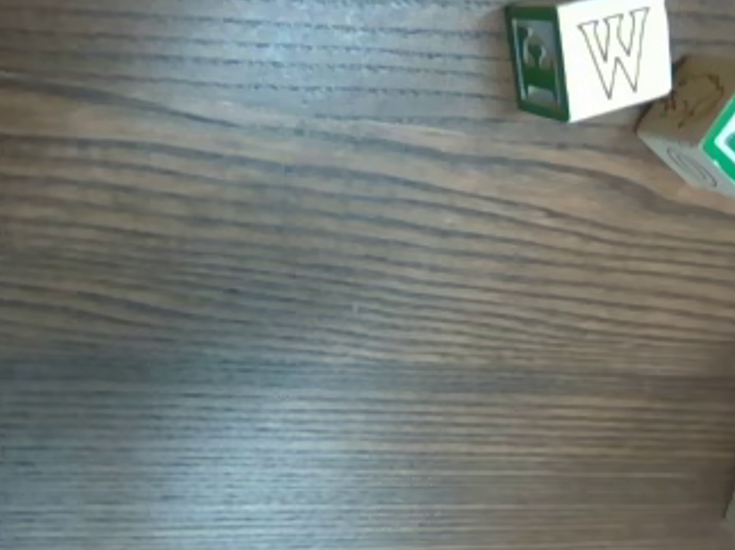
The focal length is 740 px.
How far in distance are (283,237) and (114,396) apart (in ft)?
0.217

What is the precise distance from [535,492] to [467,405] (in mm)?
48

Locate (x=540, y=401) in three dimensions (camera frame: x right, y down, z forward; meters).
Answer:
(0.059, 0.043, 0.251)

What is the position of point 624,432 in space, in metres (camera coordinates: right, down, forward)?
(0.093, 0.057, 0.266)

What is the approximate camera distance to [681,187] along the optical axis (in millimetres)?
240

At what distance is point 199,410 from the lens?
0.717 ft

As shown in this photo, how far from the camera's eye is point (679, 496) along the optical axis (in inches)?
11.14

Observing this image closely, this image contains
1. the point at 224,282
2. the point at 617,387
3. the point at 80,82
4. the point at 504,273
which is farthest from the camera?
the point at 617,387

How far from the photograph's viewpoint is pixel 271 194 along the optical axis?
0.672 feet

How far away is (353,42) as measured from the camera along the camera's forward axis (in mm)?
198

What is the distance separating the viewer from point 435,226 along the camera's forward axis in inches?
8.70

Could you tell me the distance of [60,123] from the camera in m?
0.185

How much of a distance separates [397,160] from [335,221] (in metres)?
0.025

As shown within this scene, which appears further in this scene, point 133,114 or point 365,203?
point 365,203

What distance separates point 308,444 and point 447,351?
0.053m

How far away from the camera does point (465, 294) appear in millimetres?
231

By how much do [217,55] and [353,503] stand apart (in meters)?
0.146

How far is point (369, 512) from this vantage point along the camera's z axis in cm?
24.6

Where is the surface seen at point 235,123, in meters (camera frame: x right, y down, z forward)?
(-0.035, -0.040, 0.196)

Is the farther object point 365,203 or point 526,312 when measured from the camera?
point 526,312

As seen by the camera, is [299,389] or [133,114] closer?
[133,114]

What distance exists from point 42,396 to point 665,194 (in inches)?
7.85

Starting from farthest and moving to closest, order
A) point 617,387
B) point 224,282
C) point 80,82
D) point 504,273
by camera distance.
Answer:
point 617,387
point 504,273
point 224,282
point 80,82
